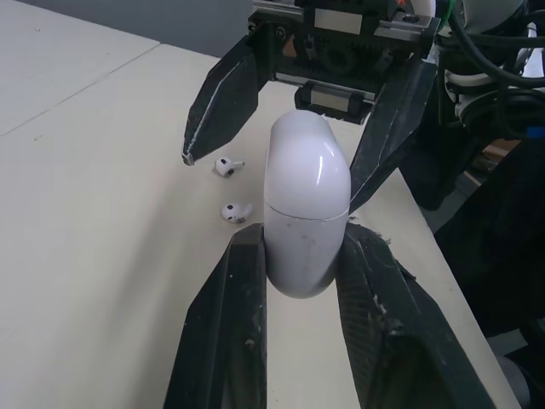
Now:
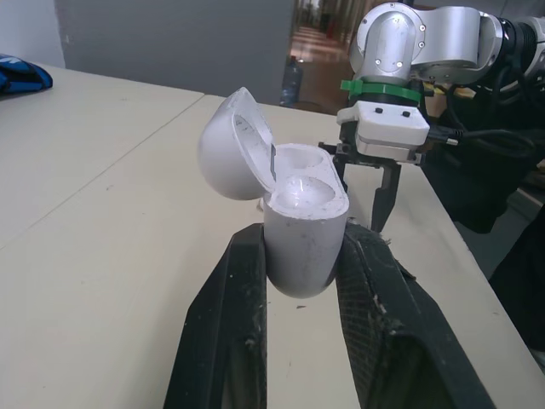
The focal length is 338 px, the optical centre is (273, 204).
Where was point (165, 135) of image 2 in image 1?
[112, 84]
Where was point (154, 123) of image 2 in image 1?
[99, 69]
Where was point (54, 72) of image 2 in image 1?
out of view
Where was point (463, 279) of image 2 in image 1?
[422, 255]
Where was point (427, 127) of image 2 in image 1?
moved
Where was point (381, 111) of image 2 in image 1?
moved
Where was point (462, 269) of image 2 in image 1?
[422, 245]
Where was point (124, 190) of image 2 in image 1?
[58, 142]
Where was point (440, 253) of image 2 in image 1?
[401, 228]
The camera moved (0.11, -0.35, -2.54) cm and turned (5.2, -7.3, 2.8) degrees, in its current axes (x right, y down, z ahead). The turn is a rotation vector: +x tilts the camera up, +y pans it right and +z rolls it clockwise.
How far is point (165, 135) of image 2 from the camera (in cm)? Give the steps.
Same point in image 1: (112, 84)
Lens distortion: small
With the camera's turn undone = (112, 84) rotated by (-5.2, 7.3, -2.8) degrees = (161, 129)
Disparity in y = 129 - 135 = -6 px, too small to triangulate
Depth by eye: about 44.9 cm
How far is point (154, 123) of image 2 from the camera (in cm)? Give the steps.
Same point in image 1: (99, 69)
Lens distortion: small
With the camera's turn undone = (99, 69) rotated by (-5.2, 7.3, -2.8) degrees = (149, 116)
Disparity in y = 116 - 123 = -7 px, too small to triangulate
Depth by eye: about 48.2 cm
